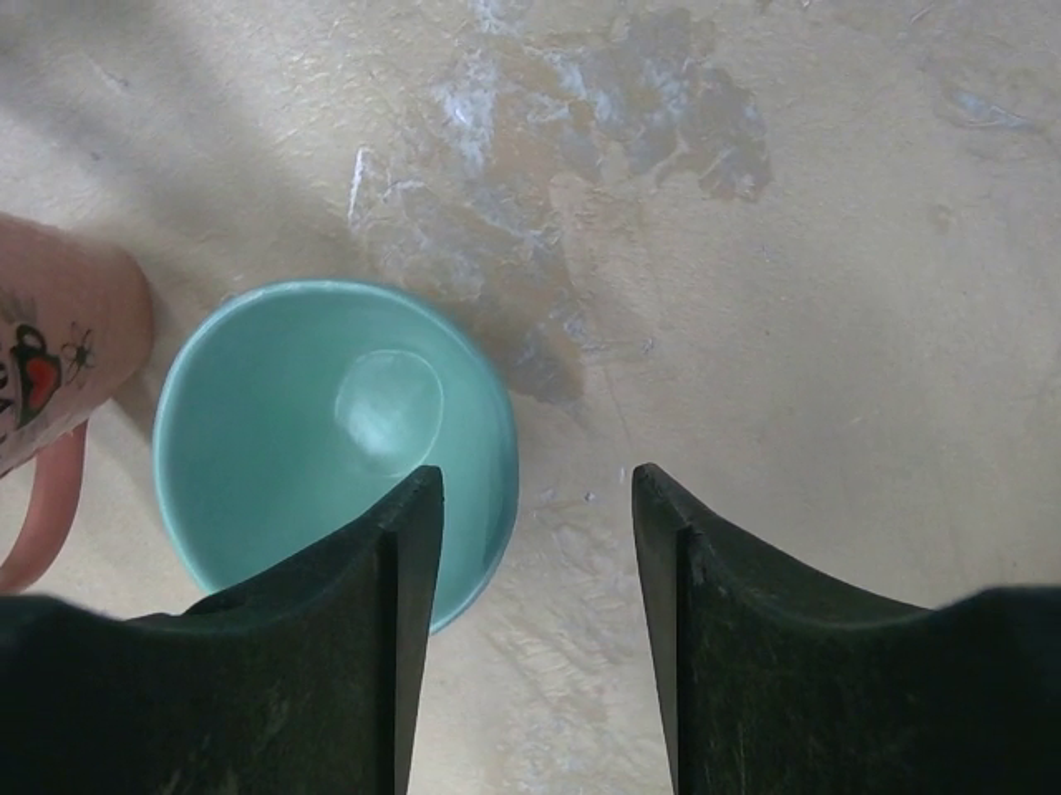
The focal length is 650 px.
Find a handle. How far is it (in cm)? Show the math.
Pixel: (60, 462)
Edges: (31, 502), (73, 516)
Apparent span = √((73 - 31)² + (516 - 502)²) = 44 px
True span ≈ 1.3 cm
Distance = focal length × true span / apparent span = 650 × 1.3 / 44 = 19.2 cm
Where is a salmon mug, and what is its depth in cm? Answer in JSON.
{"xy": [75, 298], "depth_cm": 15.2}
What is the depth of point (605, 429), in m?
0.214
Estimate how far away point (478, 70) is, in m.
0.183
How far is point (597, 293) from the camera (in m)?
0.201
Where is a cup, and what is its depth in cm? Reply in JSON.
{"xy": [315, 390], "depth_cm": 19.2}
